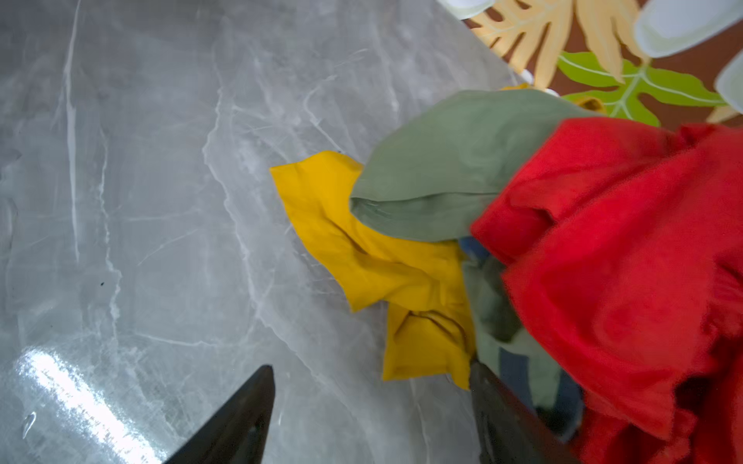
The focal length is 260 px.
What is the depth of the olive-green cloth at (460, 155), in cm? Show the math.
Real size: about 16.1 cm
Opposite edges: (378, 231), (533, 89)
Size in the image = sqrt((533 - 378)^2 + (231 - 89)^2) = 210 px
Depth = focal length * real size / size in the image = 260 * 16.1 / 210 = 19.9 cm
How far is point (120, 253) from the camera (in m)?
0.191
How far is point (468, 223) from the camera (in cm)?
17.2
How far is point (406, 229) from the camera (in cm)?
19.1
